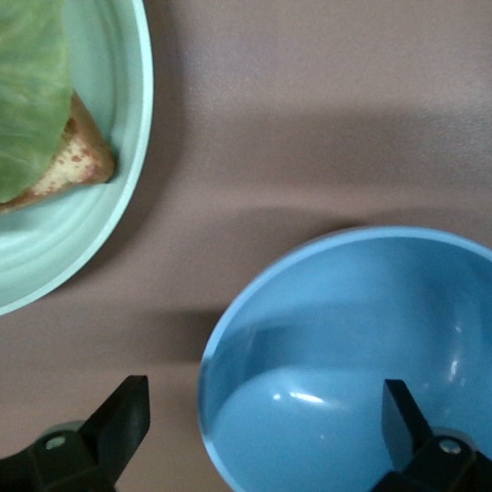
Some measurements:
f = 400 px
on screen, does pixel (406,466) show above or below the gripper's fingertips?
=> below
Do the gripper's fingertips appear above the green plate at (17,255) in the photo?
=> no
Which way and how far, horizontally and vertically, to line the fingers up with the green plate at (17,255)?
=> 10.8 cm left and 5.9 cm up
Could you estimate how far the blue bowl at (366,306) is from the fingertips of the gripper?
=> 6.3 cm
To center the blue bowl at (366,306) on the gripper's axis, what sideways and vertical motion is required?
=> 4.6 cm right and 3.3 cm up
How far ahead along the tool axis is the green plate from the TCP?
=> 1.1 cm
